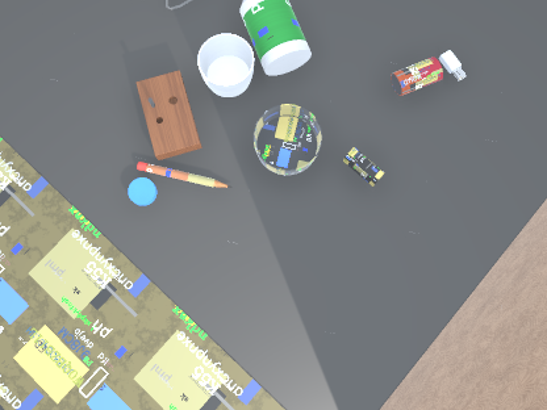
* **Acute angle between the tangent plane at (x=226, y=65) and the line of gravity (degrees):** 90
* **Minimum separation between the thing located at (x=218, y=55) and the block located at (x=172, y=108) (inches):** 1.1
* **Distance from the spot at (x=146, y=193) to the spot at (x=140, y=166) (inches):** 1.5
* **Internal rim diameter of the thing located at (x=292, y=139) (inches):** 3.3
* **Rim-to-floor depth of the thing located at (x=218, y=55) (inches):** 2.2
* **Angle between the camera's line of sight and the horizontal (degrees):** 80
